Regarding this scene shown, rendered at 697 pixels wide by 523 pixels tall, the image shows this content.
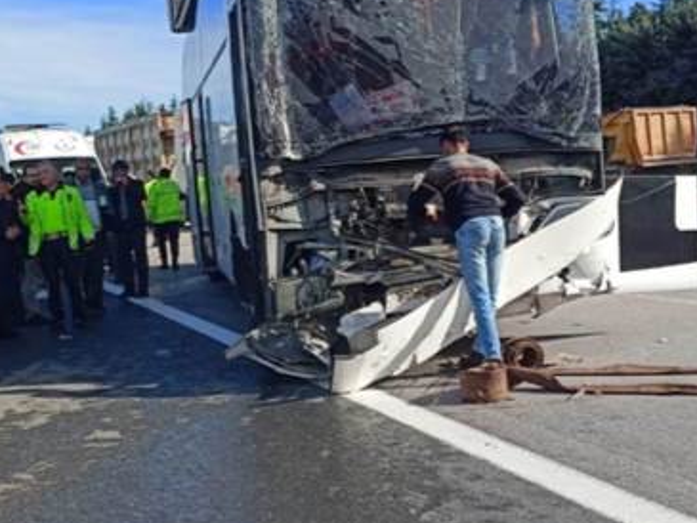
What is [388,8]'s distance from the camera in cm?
811

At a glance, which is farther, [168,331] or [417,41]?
[168,331]

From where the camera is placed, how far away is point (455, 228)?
23.6 ft

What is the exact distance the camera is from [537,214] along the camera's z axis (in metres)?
8.18

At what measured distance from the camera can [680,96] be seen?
47.4 metres

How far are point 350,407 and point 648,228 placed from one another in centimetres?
294

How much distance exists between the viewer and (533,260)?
7.64m

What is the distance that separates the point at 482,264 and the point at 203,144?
727cm

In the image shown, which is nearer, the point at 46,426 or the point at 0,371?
the point at 46,426

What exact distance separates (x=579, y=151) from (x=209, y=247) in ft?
25.1

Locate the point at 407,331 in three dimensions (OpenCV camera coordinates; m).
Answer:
(0.38, 0.45, 7.32)

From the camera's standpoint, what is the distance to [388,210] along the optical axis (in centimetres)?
830

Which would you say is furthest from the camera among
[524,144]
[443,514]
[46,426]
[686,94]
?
[686,94]

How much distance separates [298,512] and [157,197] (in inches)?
547

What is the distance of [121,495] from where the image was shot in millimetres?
5453

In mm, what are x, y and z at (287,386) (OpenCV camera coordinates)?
(-421, 859, 7838)

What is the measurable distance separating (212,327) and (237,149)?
2964 mm

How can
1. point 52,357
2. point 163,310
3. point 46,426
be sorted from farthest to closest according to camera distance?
point 163,310
point 52,357
point 46,426

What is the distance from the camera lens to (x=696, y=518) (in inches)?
181

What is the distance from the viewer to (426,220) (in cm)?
730

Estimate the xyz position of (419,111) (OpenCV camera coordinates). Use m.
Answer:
(0.50, -1.07, 8.20)

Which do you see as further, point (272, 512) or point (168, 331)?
point (168, 331)

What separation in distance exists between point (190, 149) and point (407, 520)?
40.7ft
